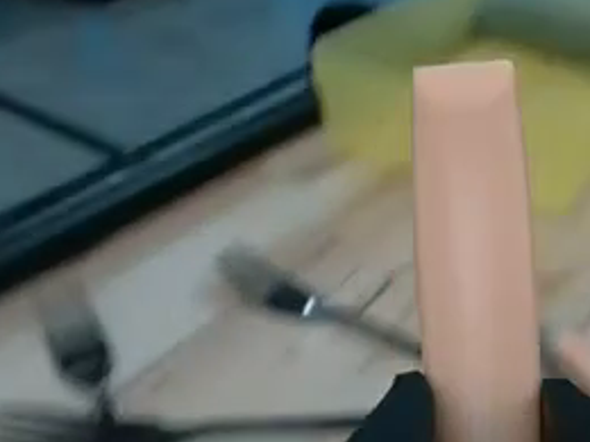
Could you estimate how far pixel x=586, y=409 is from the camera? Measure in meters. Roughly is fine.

0.09 m.

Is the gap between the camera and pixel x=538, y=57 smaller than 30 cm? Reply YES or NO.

NO.

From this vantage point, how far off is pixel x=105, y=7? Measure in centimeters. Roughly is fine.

321 cm.

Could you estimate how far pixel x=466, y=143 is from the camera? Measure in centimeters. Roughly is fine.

10 cm.

